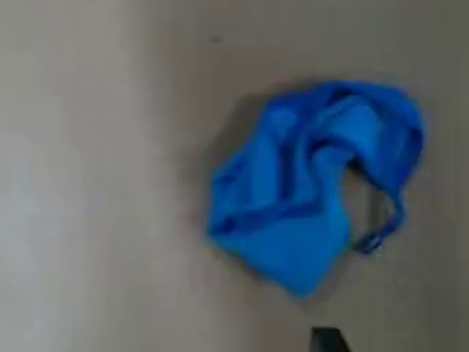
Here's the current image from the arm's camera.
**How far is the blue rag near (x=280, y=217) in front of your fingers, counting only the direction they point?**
Approx. 21.4 cm.

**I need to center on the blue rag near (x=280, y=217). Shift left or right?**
The answer is right.

